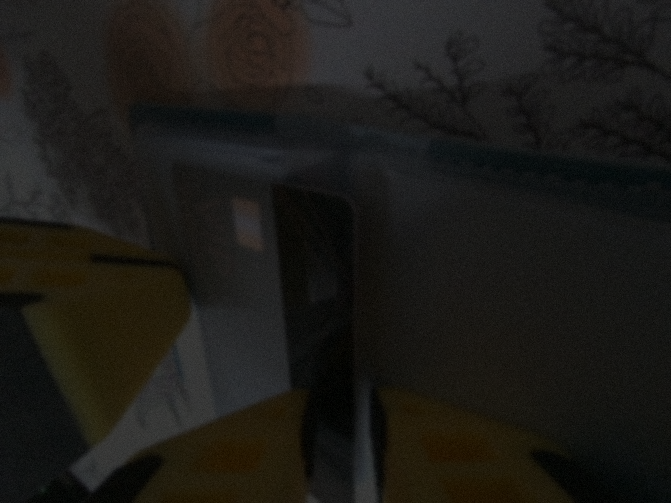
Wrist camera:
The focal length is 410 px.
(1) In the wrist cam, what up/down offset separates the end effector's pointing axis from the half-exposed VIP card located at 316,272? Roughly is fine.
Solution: Up 3 cm
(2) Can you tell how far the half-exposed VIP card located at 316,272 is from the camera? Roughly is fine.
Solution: 8 cm
